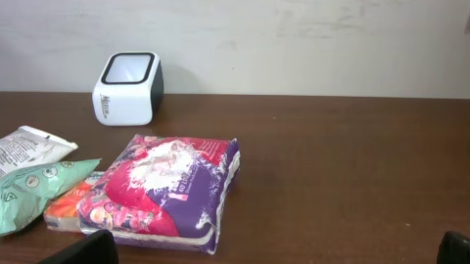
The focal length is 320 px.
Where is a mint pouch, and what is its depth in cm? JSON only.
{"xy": [17, 202], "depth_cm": 28.9}
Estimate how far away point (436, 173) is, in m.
0.407
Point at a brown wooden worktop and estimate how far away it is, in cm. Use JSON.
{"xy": [374, 192], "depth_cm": 37.6}
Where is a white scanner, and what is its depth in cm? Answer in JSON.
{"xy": [127, 74], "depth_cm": 51.6}
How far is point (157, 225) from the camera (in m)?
0.268
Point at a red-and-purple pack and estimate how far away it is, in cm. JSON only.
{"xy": [164, 192], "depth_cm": 28.1}
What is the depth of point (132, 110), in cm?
49.9
